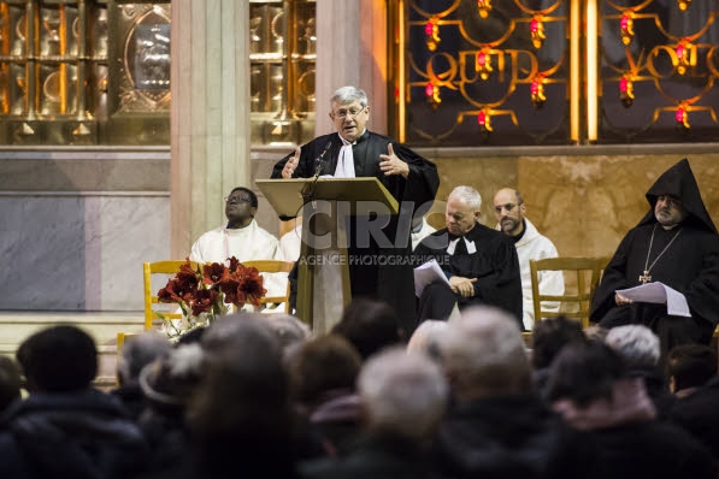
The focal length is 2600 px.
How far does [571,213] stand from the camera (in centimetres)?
2554

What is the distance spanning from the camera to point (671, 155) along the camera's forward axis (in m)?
25.5

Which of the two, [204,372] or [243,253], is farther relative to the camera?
[243,253]

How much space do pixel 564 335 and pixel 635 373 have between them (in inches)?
13.8

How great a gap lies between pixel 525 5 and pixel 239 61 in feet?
18.4

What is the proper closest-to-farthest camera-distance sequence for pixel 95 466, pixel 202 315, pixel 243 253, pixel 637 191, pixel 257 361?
pixel 257 361 → pixel 95 466 → pixel 202 315 → pixel 243 253 → pixel 637 191

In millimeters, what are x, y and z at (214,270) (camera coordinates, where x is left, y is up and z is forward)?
(843, -179, 15192)

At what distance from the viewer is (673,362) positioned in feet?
37.4

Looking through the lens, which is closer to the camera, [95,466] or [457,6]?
[95,466]

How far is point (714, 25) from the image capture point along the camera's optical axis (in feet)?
86.8

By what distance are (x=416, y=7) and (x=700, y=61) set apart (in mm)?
2970

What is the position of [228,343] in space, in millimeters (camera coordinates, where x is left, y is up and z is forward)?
(372, -295, 7370)

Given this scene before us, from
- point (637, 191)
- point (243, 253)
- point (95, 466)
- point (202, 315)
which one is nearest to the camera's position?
point (95, 466)

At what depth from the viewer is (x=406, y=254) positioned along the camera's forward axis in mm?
15788

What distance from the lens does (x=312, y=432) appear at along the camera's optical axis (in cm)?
763

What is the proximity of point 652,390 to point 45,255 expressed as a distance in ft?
57.2

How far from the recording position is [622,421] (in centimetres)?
834

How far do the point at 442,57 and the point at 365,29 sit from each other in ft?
7.27

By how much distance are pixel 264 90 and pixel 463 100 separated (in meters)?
2.12

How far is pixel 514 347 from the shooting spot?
24.8 feet

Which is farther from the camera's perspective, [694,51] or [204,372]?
[694,51]

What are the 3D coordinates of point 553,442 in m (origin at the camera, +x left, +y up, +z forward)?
(-0.54, -0.57, 7.30)

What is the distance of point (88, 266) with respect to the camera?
2703 centimetres
